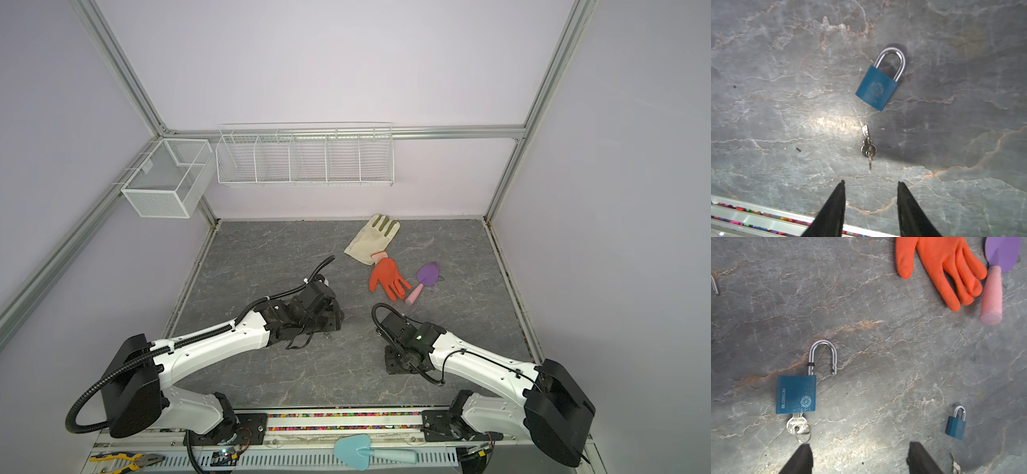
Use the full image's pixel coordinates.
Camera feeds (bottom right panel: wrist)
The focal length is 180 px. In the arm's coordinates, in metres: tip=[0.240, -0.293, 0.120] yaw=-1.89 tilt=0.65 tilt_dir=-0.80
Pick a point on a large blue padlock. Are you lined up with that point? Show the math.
Large blue padlock: at (796, 394)
Spot straight below the gripper: (822, 413)
Offset right in the image ≈ -0.028 m
Offset up in the image ≈ 0.021 m
Image right, in the arm's axes = (cos(yaw), sin(yaw)) = (cos(-1.89), sin(-1.89)) = (-0.314, -0.949)
Image up, in the arm's axes = (-sin(yaw), cos(yaw)) = (0.949, -0.314)
Move = offset right × image right + offset up × image up = -0.028 × (-0.314, -0.949) + 0.021 × (0.949, -0.314) = (0.029, 0.020) m
Goal = tip + move = (0.240, -0.293) + (0.029, 0.020) = (0.269, -0.273) m
Length of the move = √(0.029² + 0.020²) = 0.035 m
Lined up (within 0.02 m)? 0.035 ≥ 0.02, so no
